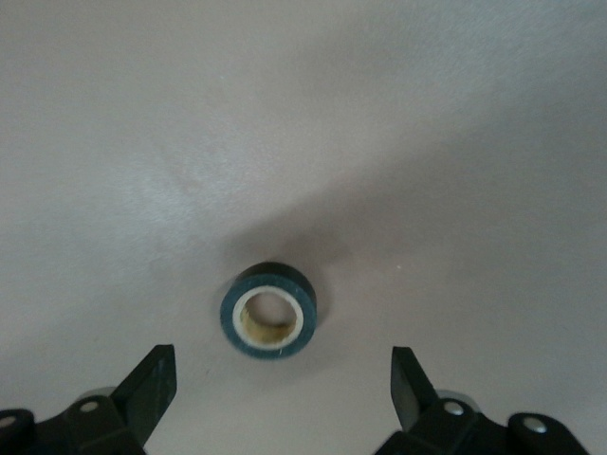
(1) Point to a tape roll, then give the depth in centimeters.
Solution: column 269, row 310, 21 cm
